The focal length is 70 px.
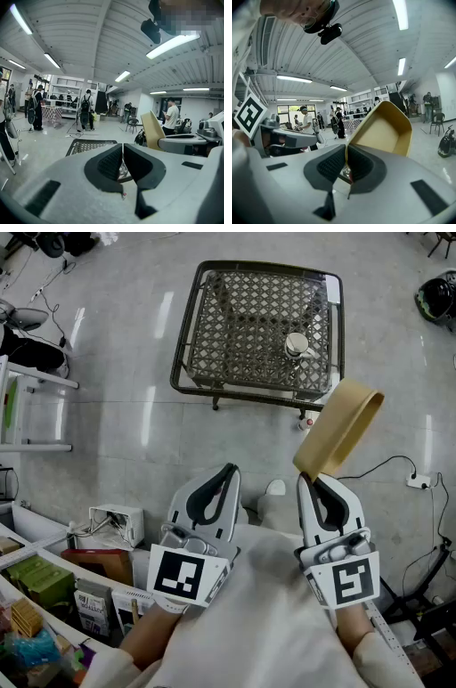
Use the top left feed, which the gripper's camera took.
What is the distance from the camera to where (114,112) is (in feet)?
18.008

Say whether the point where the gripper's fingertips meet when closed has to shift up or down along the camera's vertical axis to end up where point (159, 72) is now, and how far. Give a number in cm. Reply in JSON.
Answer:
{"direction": "up", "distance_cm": 174.0}

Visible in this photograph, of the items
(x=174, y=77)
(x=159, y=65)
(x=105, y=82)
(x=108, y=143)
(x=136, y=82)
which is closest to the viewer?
(x=108, y=143)

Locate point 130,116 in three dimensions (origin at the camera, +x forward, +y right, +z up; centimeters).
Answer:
(465.6, 134.7, -30.7)

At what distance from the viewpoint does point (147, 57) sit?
154.6 centimetres

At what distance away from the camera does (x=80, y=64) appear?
8.611ft

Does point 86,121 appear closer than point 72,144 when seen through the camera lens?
No

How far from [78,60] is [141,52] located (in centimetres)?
252.3

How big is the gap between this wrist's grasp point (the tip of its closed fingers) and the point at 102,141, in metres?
0.921

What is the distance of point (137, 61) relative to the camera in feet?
6.154

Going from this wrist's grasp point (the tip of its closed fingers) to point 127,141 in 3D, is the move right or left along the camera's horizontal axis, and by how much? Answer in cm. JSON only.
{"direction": "right", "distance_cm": 49.2}

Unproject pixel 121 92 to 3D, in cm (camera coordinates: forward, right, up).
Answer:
(614.0, 87.8, 183.6)

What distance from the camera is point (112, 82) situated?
445.7cm

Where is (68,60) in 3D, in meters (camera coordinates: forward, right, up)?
(2.315, -2.021, 2.275)

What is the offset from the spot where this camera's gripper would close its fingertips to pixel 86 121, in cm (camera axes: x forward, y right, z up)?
(217.4, -91.0, -29.0)

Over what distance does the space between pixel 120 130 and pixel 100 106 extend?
498.1 centimetres

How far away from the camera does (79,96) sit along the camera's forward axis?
4.097m

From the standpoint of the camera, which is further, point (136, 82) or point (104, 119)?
point (104, 119)

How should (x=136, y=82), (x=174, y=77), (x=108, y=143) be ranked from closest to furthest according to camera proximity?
1. (x=108, y=143)
2. (x=174, y=77)
3. (x=136, y=82)

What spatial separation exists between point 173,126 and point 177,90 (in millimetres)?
3373

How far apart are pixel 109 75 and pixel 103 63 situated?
4.066 ft

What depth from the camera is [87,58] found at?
2.217 metres

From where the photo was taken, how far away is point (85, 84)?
13.409ft

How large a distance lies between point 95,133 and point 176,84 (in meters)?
4.626

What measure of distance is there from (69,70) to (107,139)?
168.29 inches

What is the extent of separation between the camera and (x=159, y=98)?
4663 mm
